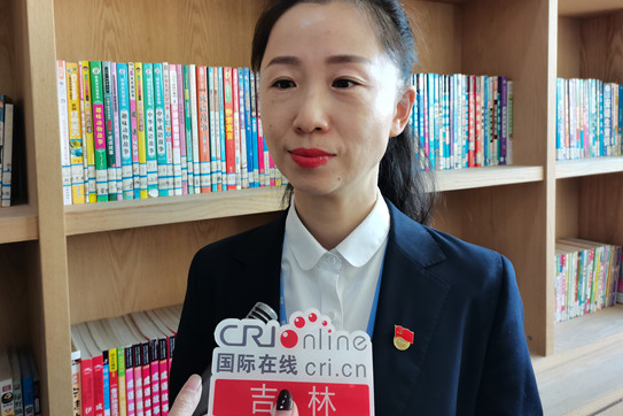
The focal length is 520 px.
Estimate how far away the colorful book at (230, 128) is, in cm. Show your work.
Edge pixels: (227, 67), (231, 190)
Actual size ≈ 25.6 cm
Size in pixels = sqrt((231 - 227)^2 + (190 - 67)^2) = 123 px
Distance from the camera = focal length * actual size / size in pixels = 520 * 25.6 / 123 = 108.2 cm
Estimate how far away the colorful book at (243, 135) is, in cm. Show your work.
Edge pixels: (240, 68), (245, 188)
Actual size ≈ 25.4 cm
Size in pixels = sqrt((245 - 240)^2 + (188 - 68)^2) = 120 px
Distance from the camera = focal length * actual size / size in pixels = 520 * 25.4 / 120 = 110.1 cm
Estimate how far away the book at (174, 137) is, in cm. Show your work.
Edge pixels: (174, 64), (178, 195)
Actual size ≈ 25.9 cm
Size in pixels = sqrt((178 - 174)^2 + (195 - 64)^2) = 131 px
Distance from the camera = focal length * actual size / size in pixels = 520 * 25.9 / 131 = 102.8 cm
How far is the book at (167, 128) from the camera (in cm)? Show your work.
Edge pixels: (166, 63), (170, 196)
Actual size ≈ 26.1 cm
Size in pixels = sqrt((170 - 166)^2 + (196 - 63)^2) = 133 px
Distance from the camera = focal length * actual size / size in pixels = 520 * 26.1 / 133 = 102.0 cm
